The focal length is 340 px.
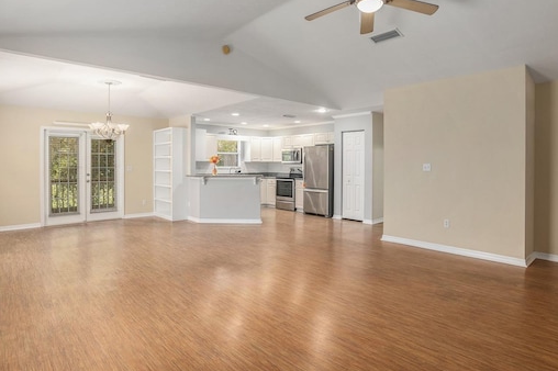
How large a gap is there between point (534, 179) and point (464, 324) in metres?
3.27

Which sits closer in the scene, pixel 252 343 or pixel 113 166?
pixel 252 343

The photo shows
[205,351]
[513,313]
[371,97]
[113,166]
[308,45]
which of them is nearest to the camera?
[205,351]

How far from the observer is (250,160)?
1112 cm

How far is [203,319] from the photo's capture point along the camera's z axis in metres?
3.09

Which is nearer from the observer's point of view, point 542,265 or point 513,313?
point 513,313

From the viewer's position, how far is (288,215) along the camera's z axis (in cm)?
905

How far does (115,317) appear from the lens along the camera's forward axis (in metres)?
3.12

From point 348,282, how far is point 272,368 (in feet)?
6.10

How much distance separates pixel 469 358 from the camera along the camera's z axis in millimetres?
2502

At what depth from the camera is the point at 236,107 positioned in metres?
7.07

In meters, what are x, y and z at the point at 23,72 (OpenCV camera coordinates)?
(-3.87, -1.71, 5.10)

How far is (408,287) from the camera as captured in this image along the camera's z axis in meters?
3.91

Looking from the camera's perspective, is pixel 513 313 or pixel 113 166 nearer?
pixel 513 313

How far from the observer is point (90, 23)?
365 centimetres

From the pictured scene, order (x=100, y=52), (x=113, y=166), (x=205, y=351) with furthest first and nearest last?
(x=113, y=166) → (x=100, y=52) → (x=205, y=351)

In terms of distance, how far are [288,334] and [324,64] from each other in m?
4.30

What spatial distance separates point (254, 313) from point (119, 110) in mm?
6600

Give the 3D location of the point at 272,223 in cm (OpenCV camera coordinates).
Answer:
(-14, 86, 789)

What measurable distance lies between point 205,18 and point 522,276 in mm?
5041

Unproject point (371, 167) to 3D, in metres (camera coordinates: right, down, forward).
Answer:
(2.10, -0.42, 7.71)

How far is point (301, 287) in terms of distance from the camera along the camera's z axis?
3.87 meters

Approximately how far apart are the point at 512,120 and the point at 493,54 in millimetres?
929
